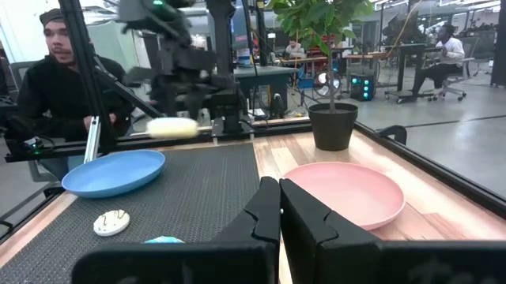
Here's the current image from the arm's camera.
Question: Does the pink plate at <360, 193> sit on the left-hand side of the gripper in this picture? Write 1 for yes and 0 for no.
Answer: 0

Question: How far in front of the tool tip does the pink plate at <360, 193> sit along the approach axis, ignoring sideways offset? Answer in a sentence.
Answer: The remaining forward travel before the fingers are even with the pink plate at <360, 193> is 27.6 cm.

